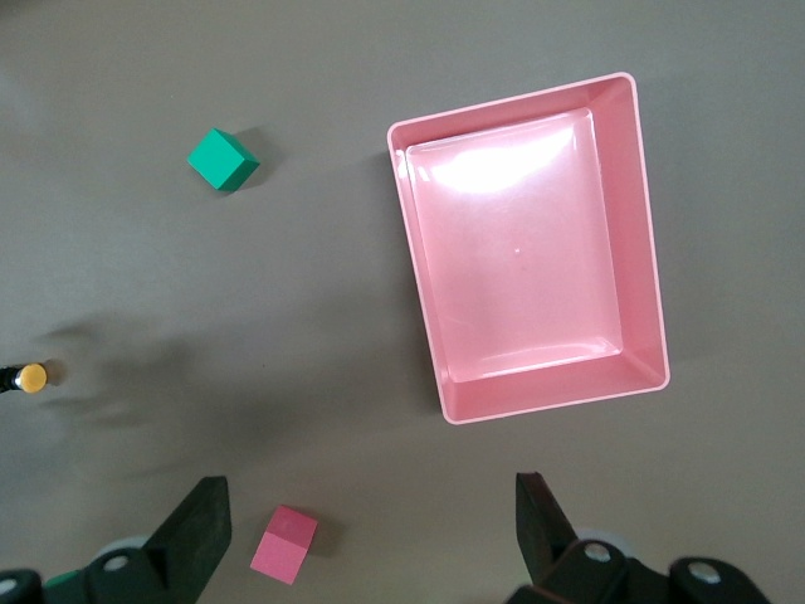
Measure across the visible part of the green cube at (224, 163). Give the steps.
Real span ≈ 6.3 cm
Opposite edges: (202, 140), (243, 182)
Span in pixels = √((243 - 202)² + (182 - 140)²) = 59 px
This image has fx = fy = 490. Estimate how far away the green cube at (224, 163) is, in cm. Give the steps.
Distance from the camera = focal length · real span / span in pixels = 490 · 6.3 / 59 = 52.3 cm
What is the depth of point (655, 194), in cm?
56.7
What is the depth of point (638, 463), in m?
0.633
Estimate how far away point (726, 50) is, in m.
0.533
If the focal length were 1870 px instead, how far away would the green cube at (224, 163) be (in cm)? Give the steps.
Distance from the camera = focal length · real span / span in pixels = 1870 · 6.3 / 59 = 199.7 cm
